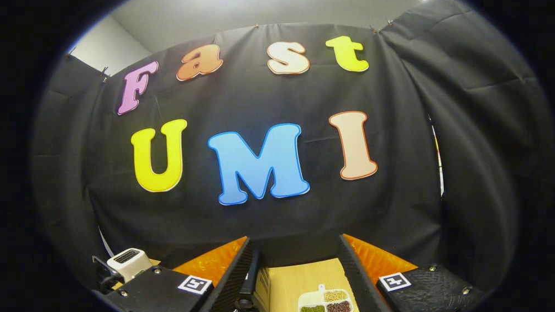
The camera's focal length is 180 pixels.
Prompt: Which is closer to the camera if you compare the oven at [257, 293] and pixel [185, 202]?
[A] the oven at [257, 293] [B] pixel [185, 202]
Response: A

